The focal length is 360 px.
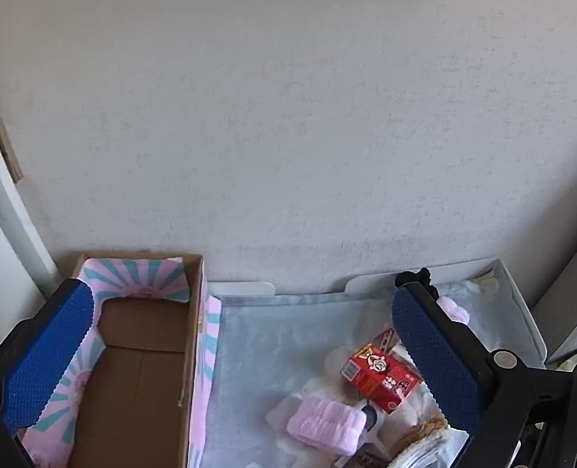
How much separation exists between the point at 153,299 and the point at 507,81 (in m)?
0.541

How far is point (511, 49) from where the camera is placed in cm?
28.7

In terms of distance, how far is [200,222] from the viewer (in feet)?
1.327

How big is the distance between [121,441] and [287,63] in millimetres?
463

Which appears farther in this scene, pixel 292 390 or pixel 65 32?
pixel 292 390

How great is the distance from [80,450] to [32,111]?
412mm

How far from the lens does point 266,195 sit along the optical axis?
0.381 meters

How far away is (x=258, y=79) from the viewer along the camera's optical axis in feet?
0.963

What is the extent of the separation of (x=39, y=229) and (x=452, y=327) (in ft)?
1.565

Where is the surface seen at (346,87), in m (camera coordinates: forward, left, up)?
(0.305, -0.057, 0.133)

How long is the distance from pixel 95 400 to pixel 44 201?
0.886ft

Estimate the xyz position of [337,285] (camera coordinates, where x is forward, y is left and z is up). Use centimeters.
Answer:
(50.1, -7.0, -7.4)

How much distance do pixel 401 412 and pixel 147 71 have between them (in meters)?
0.479

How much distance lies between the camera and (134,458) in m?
0.340

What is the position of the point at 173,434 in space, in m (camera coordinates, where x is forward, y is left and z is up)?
(0.370, 0.130, -0.251)

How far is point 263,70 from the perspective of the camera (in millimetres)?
288

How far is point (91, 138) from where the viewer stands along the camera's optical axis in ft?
1.055

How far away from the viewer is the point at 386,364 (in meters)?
0.427

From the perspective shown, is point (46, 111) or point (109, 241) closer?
point (46, 111)

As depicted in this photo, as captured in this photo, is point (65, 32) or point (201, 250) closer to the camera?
point (65, 32)

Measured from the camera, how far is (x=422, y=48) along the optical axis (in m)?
0.285
